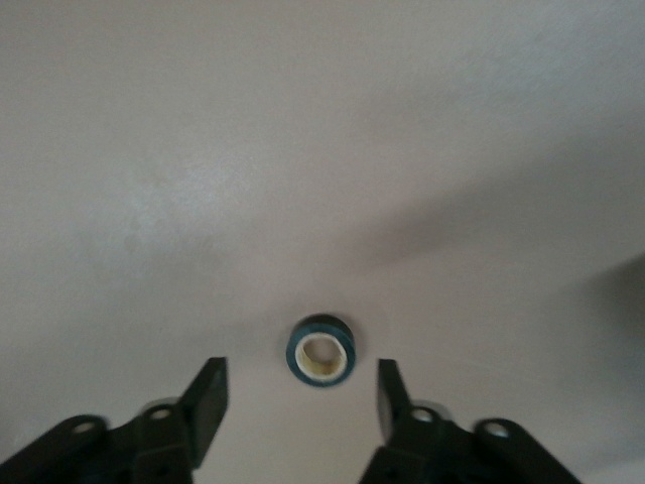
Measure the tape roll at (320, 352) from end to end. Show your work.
Real size ≈ 5.4 cm
Edges: (320, 315), (320, 386)
Apparent size = 386 - 315 = 71 px
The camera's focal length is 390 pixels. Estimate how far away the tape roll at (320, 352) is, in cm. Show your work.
Depth = focal length × real size / apparent size = 390 × 5.4 / 71 = 29.7 cm
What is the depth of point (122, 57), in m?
0.261
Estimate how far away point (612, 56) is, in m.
0.245
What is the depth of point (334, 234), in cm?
28.3
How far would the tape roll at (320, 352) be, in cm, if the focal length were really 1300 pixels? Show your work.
Depth = focal length × real size / apparent size = 1300 × 5.4 / 71 = 98.9 cm
